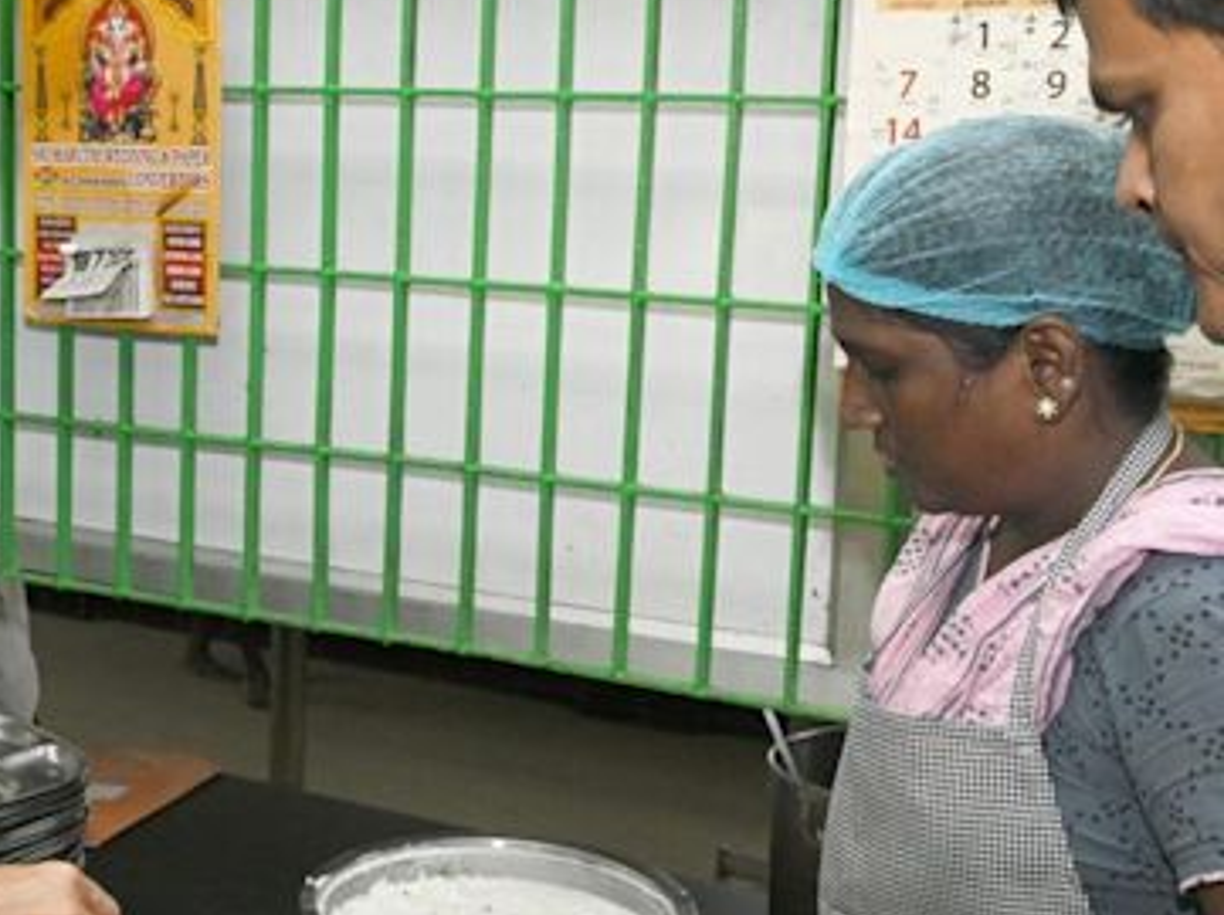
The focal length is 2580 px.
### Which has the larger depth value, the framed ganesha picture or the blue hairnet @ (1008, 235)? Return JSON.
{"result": "framed ganesha picture"}

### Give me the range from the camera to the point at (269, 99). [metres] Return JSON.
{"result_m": 2.41}

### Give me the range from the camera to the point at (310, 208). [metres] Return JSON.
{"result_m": 2.41}

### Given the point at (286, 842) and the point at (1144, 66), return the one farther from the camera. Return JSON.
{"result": "point at (286, 842)"}

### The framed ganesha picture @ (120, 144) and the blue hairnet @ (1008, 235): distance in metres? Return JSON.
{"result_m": 0.88}

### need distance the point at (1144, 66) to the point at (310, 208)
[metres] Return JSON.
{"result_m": 1.03}

